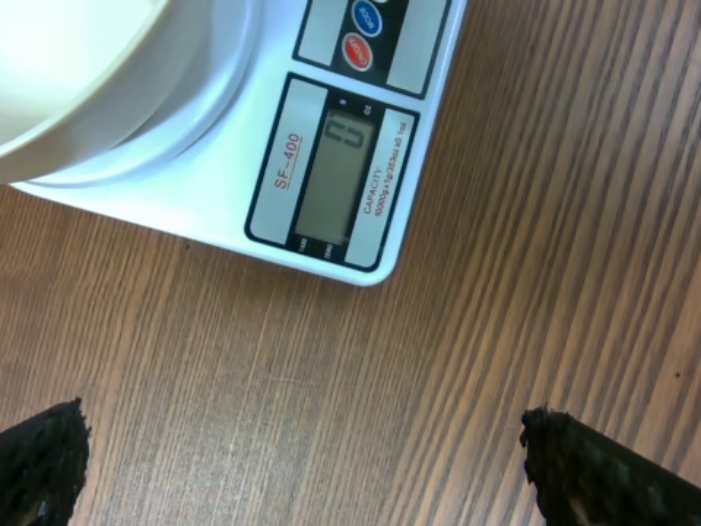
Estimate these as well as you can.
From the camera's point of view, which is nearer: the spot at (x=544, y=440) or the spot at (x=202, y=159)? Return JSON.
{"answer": "spot at (x=544, y=440)"}

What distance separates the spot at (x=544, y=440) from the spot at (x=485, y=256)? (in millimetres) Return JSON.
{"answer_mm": 122}

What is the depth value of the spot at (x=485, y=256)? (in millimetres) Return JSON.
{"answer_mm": 210}

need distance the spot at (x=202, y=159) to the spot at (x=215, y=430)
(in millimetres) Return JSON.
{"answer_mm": 116}

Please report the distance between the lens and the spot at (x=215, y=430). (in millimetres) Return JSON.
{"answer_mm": 205}

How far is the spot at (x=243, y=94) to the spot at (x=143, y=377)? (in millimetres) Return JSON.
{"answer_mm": 129}

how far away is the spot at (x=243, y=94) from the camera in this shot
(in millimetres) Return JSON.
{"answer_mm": 183}

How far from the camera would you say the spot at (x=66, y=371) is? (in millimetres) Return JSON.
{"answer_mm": 202}

